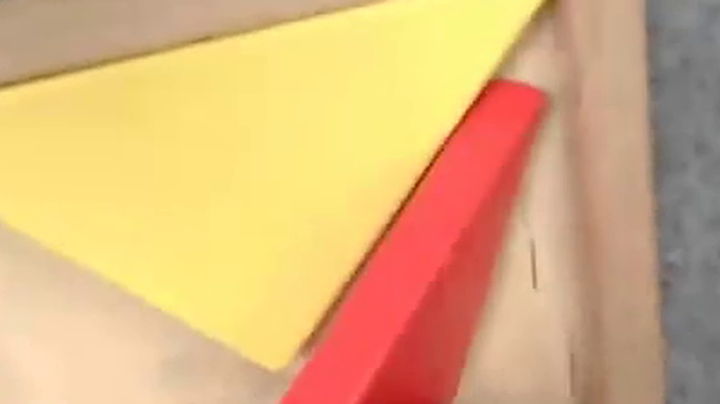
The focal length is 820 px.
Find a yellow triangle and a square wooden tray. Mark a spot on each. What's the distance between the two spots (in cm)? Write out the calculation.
Yellow triangle: at (222, 175), depth ≈ 11.9 cm
Square wooden tray: at (29, 390), depth ≈ 13.8 cm
Offset across the image ≈ 4.8 cm
Depth offset = 13.8 − 11.9 = 1.9 cm
Distance = √(offset across the image² + depth offset²) = √(4.8² + 1.9²) = 5.2 cm
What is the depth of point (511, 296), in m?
0.140
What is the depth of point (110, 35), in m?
0.111
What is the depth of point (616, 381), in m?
0.140
